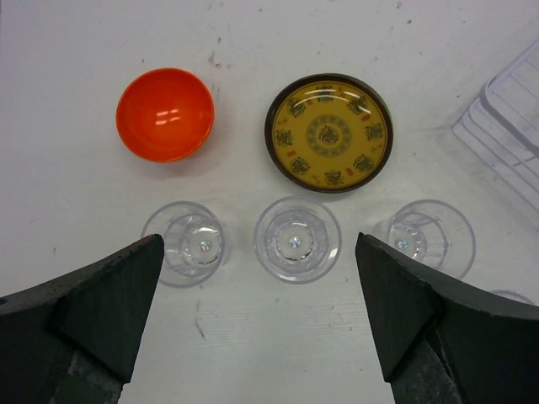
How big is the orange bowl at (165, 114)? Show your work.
Physical size ≈ 11.1 cm
Opposite edges: (116, 115), (213, 115)
Size in pixels = 213 - 116 = 97 px
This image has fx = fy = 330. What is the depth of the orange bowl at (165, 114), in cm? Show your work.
Distance from the camera = focal length · physical size / size in pixels = 330 · 11.1 / 97 = 37.8 cm
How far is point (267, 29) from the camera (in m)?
0.44
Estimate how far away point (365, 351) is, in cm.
37.5
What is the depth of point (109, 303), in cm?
10.1
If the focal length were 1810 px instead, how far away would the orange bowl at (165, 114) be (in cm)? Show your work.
Distance from the camera = focal length · physical size / size in pixels = 1810 · 11.1 / 97 = 207.1 cm
